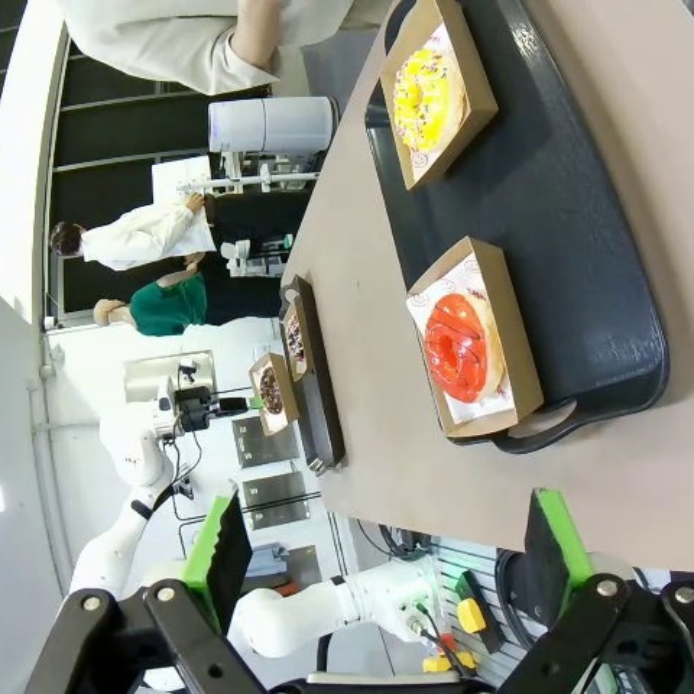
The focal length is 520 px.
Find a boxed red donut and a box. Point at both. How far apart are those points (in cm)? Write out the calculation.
Boxed red donut: pixel (461, 304), depth ~ 41.1 cm
Box: pixel (407, 46), depth ~ 43.1 cm
Difference in the image plane ~ 25.3 cm
Depth difference = 43.1 - 41.1 = 2.0 cm
Distance = sqrt(difference in the image plane**2 + depth difference**2) = sqrt(25.3**2 + 2.0**2) = 25.4 cm
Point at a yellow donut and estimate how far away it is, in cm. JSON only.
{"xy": [428, 97], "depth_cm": 39.4}
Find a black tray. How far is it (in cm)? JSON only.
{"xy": [528, 188], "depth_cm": 35.5}
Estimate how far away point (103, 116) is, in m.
4.27
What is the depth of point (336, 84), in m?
3.00
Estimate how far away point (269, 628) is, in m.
0.91
